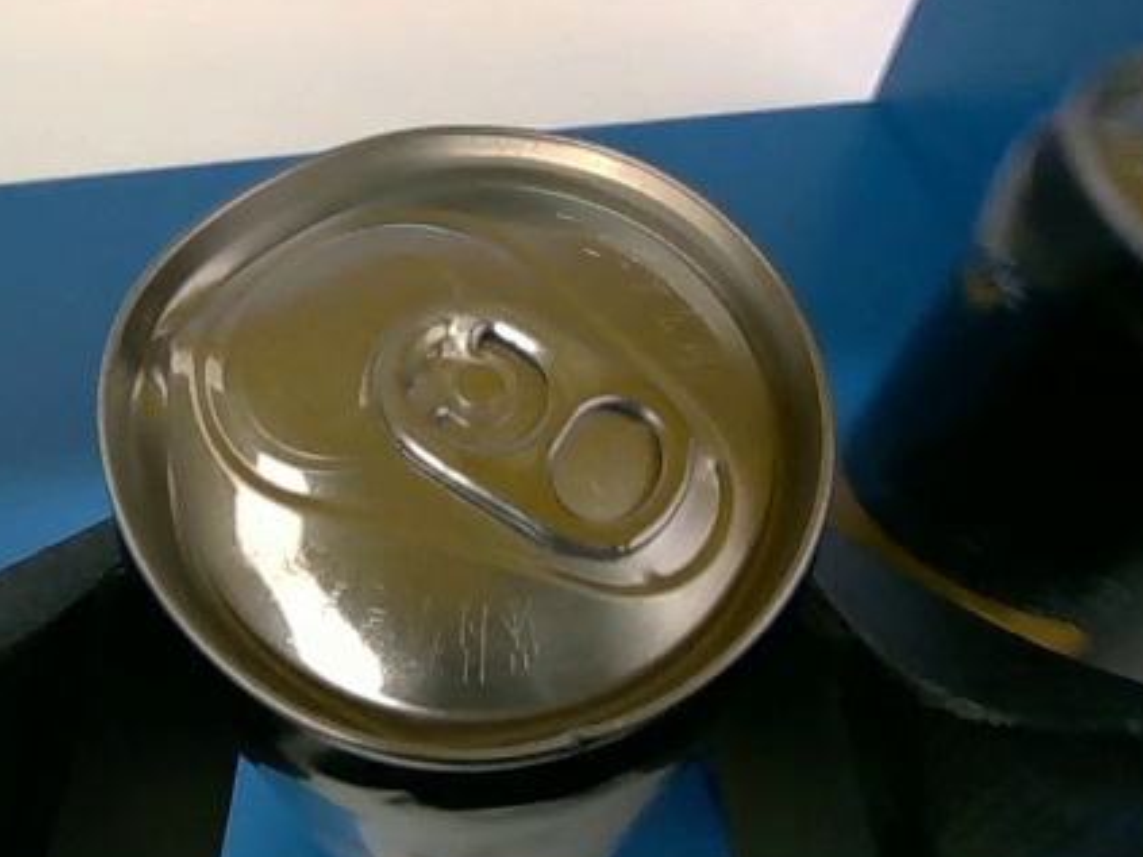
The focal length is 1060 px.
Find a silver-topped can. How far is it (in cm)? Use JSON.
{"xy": [466, 417], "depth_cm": 8.1}
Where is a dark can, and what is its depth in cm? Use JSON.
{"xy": [1125, 444], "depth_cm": 10.0}
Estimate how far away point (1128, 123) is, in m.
0.11
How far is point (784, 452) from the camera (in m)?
0.09
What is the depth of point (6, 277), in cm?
26.6
